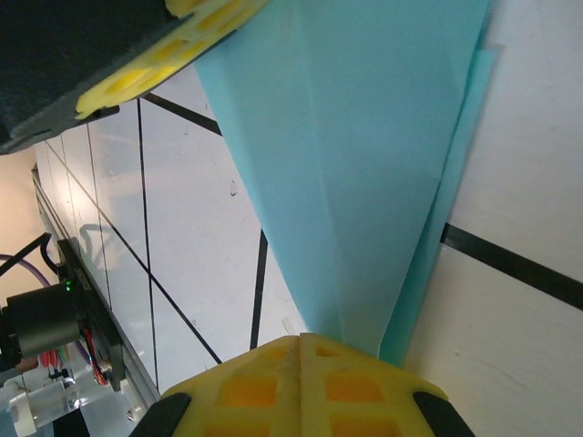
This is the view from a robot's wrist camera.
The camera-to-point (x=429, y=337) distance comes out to 0.07 meters.
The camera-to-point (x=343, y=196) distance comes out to 0.08 meters.
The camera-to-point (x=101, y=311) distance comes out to 0.33 meters.
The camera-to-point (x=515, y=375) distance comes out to 0.06 meters.
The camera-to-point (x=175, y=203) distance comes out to 0.16 meters.
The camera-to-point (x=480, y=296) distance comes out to 0.06 meters.
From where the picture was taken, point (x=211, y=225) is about 0.13 meters away.
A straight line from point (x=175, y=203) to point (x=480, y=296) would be 0.13 meters long.
